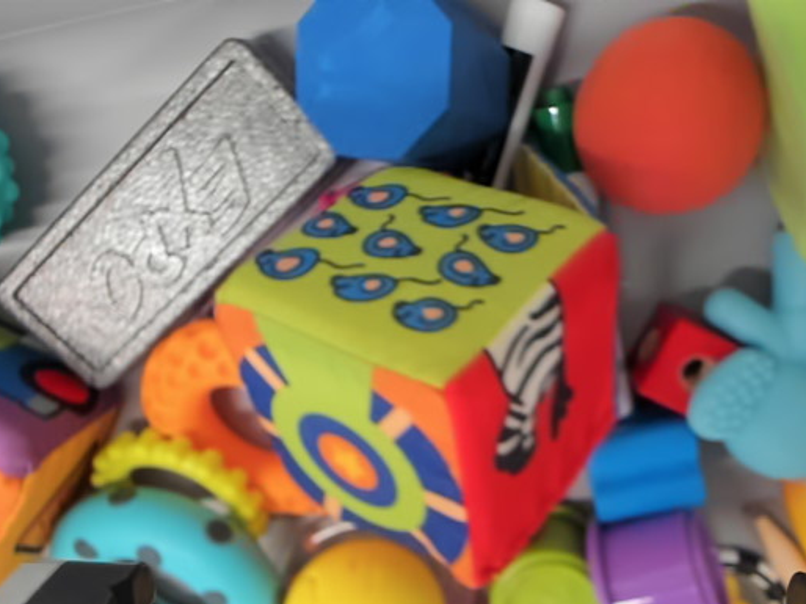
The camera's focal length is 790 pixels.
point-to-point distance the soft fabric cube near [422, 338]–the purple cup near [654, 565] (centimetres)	15.5
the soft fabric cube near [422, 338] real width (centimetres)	11.0
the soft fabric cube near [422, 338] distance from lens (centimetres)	17.9
